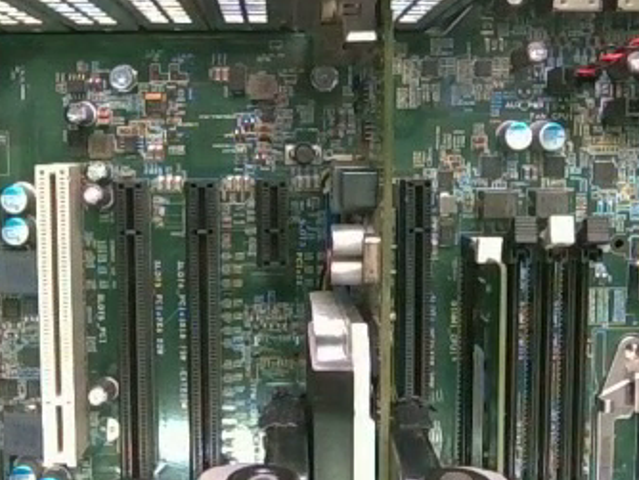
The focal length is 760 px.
Q: What is the depth value of the green motherboard at (234,127)? I need it in mm.
A: Roughly 218 millimetres
Q: What is the depth value of pixel (462,69)? I need it in mm.
A: Roughly 220 millimetres
Q: What is the depth value of pixel (207,106)? I need it in mm.
A: Roughly 217 millimetres
